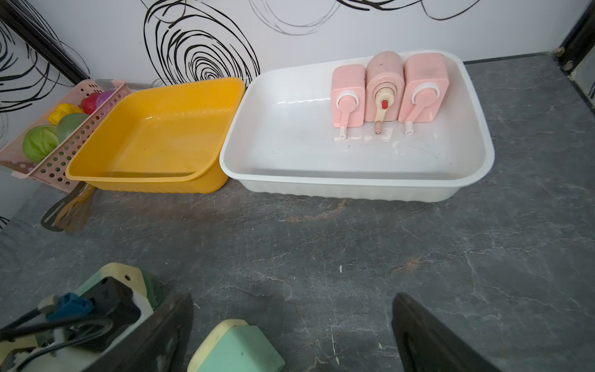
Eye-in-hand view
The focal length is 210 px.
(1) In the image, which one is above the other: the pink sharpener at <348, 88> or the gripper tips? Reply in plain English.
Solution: In the image, the pink sharpener at <348, 88> is above the gripper tips.
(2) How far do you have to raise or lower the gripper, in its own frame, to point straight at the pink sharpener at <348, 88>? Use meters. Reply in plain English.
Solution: For the arm to point straight at the pink sharpener at <348, 88>, its up/down shift in the tool frame is 0.07 meters up.
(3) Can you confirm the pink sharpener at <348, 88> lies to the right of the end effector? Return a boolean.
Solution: True
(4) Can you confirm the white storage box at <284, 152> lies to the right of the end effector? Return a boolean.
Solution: False
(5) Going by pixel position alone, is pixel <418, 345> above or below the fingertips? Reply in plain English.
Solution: In the image, pixel <418, 345> is below the fingertips.
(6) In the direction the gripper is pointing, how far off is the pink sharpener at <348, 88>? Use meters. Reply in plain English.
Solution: The approach-axis offset between the TCP and the pink sharpener at <348, 88> is 0.29 meters.
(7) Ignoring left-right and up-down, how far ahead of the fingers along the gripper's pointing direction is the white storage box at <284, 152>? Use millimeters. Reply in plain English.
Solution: Moving straight along its axis, the tool tip reaches the level of the white storage box at <284, 152> after 311 millimeters.
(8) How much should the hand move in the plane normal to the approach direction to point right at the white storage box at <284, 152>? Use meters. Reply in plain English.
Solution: In the end effector's frame, pointing the fingers straight at the white storage box at <284, 152> calls for a shift of 0.02 meters left and 0.04 meters down.
